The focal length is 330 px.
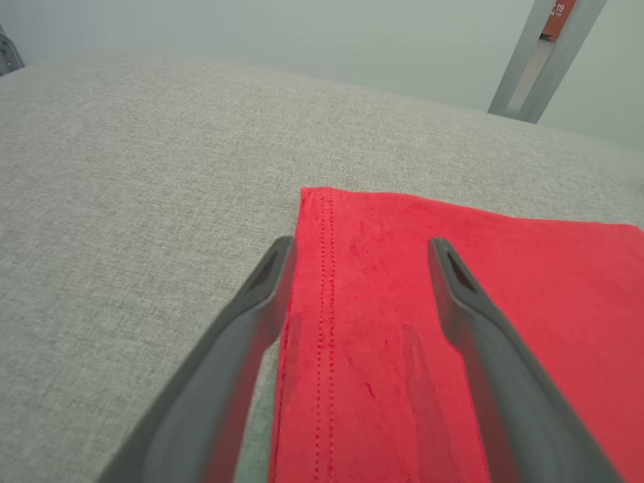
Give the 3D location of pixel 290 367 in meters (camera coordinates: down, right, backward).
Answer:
(0.048, -0.011, -0.126)

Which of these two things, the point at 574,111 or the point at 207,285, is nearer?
the point at 207,285

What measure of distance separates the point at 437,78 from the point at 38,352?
62.3 cm

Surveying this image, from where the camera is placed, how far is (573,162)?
0.243 meters

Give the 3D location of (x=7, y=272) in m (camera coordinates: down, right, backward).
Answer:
(0.013, -0.137, -0.148)

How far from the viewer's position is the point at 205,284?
0.148m

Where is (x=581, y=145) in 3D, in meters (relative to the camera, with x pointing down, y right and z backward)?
(-0.090, 0.244, -0.276)

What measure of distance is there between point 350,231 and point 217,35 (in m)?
0.586

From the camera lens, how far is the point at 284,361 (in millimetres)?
128

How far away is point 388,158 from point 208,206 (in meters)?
0.118

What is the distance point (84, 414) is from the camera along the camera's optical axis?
115 millimetres

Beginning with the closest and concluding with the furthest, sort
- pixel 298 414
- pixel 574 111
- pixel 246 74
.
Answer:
pixel 298 414
pixel 246 74
pixel 574 111

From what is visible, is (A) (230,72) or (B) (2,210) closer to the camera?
(B) (2,210)

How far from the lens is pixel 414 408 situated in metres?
0.118

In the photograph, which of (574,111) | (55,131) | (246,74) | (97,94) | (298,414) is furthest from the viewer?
(574,111)

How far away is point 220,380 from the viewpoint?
66 mm

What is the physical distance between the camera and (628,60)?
45.4 cm

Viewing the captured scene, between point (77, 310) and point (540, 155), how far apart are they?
0.311m

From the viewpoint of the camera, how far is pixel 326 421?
0.114 m

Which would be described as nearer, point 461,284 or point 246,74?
point 461,284

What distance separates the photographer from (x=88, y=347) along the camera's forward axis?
129 millimetres

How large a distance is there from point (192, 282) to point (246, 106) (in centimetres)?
16.2

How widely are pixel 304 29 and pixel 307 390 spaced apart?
594mm
